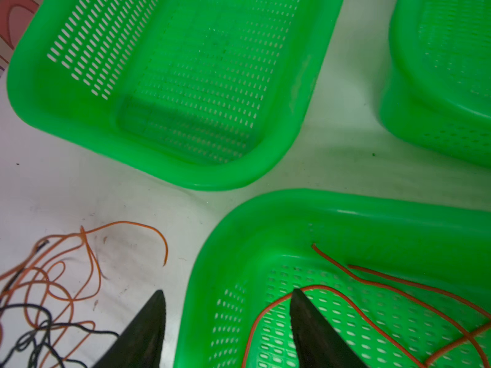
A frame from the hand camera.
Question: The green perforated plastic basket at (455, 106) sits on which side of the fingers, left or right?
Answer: right

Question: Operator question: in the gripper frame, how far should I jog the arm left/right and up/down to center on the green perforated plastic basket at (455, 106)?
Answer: 13.8 centimeters to the right / 7.1 centimeters up

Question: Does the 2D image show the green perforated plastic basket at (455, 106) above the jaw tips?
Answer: yes

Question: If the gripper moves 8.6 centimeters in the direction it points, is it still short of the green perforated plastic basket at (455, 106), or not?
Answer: no

